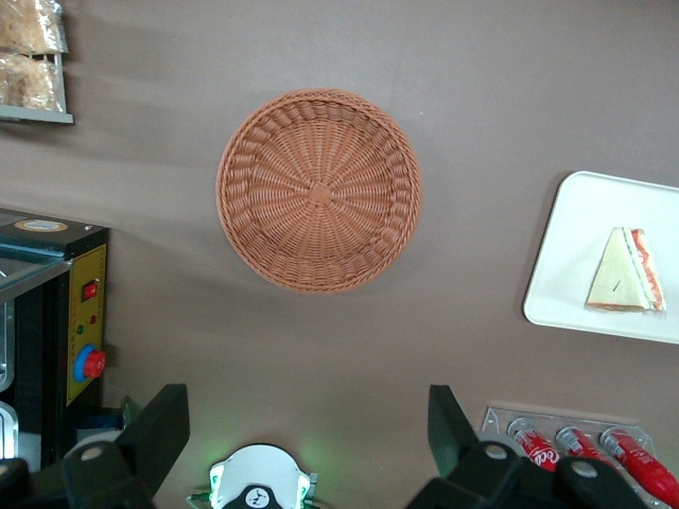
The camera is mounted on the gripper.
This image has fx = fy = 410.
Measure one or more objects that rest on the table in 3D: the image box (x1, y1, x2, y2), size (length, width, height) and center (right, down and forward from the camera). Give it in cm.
round wicker basket: [216, 89, 421, 293], [28.2, 28.2, 5.8], [-2.9, -8.9, 61.7] cm

